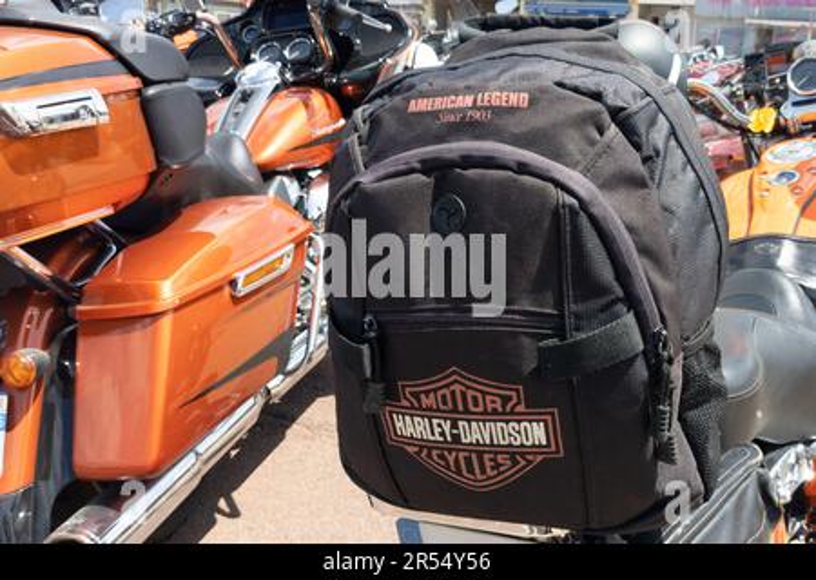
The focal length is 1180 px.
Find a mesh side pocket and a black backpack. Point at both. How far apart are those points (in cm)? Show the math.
Mesh side pocket: at (704, 410), depth ≈ 112.1 cm
Black backpack: at (568, 298), depth ≈ 100.8 cm
Gap in the image plane ≈ 18.0 cm
Depth gap = 112.1 - 100.8 = 11.3 cm
Distance = √(gap in the image plane² + depth gap²) = √(18.0² + 11.3²) = 21.3 cm
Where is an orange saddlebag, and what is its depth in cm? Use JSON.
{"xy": [184, 332], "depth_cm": 160.1}
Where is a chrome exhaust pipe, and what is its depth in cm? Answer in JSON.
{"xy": [191, 468], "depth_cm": 173.2}
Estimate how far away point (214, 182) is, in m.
1.96
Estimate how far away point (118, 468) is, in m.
1.56
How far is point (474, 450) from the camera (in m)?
1.06
